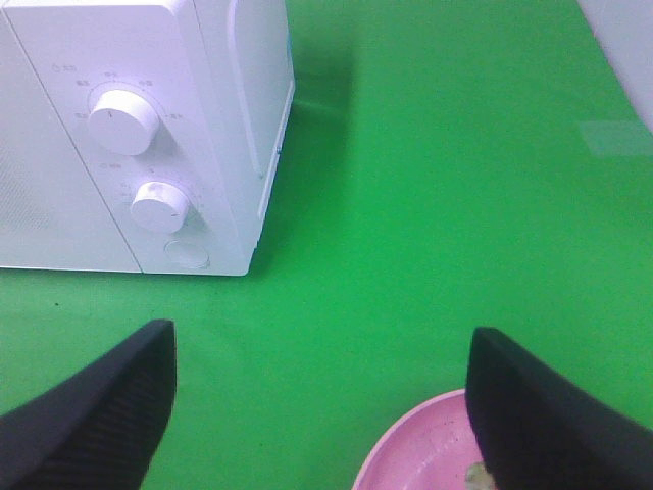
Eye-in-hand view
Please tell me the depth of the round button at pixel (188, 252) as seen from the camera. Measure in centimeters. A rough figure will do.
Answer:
40
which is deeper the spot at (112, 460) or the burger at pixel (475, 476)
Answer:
burger at pixel (475, 476)
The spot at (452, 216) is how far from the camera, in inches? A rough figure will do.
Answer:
19
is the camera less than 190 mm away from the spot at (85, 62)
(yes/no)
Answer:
No.
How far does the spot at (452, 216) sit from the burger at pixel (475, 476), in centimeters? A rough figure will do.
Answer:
22
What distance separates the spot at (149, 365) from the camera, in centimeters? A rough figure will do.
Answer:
10
